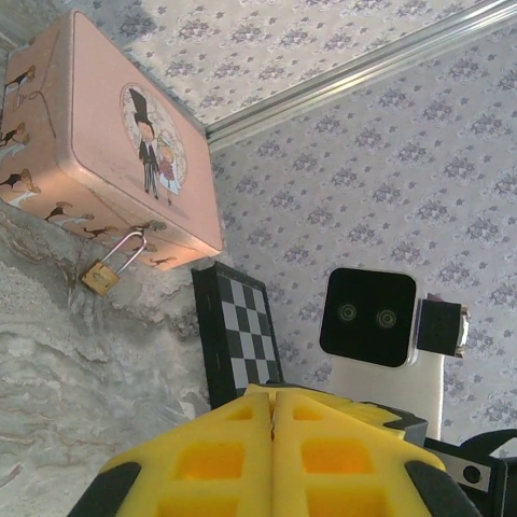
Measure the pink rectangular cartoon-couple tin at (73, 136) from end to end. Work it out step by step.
Real span ≈ 26.7 cm
Edges: (7, 71), (198, 257)
Span in the image = √((198 - 7)² + (257 - 71)²) = 267 px
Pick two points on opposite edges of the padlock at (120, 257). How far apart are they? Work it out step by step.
Real span ≈ 7.8 cm
Edges: (90, 288), (143, 234)
Span in the image = √((143 - 90)² + (288 - 234)²) = 76 px
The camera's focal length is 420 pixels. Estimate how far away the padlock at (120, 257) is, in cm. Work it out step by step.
Distance = focal length × real span / span in the image = 420 × 7.8 / 76 = 43.1 cm
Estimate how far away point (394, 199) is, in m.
0.71
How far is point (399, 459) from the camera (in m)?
0.06
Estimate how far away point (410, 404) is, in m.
0.18
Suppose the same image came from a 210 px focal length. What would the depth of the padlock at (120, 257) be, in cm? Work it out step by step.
Distance = focal length × real span / span in the image = 210 × 7.8 / 76 = 21.6 cm
